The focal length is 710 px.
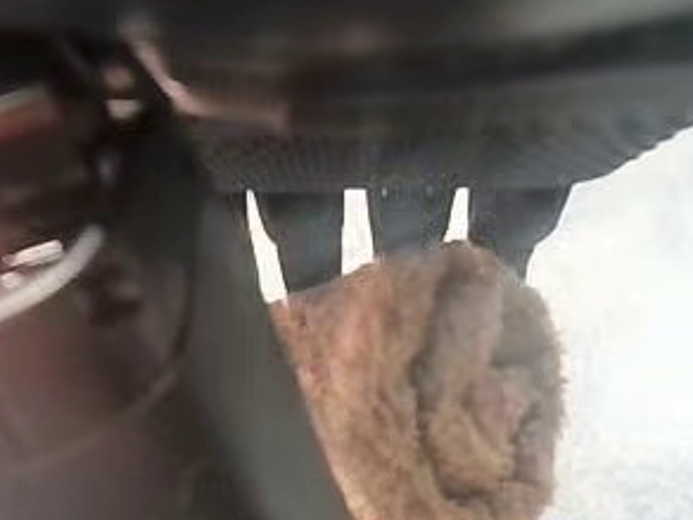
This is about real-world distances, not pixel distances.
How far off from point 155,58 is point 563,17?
29mm

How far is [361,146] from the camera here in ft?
0.232

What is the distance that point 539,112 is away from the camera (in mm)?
64

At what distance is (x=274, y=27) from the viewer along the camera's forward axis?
0.177 ft

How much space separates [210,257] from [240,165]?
0.014 m

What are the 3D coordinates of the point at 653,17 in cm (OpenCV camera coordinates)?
(2.1, -1.6, 5.3)

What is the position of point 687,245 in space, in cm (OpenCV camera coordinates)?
(30.9, -1.1, 66.6)

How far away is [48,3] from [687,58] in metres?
0.045

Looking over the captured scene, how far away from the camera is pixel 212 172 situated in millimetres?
74

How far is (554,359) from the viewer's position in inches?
4.80

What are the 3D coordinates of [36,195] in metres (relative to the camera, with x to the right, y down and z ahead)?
(-0.023, -0.005, 0.055)

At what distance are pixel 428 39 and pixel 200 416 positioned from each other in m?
0.035

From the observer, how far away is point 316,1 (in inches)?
2.06

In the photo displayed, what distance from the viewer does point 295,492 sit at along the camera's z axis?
72 millimetres

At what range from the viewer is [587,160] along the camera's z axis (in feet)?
0.250

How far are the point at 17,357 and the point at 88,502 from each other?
0.014 metres

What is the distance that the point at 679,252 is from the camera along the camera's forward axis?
0.665 metres
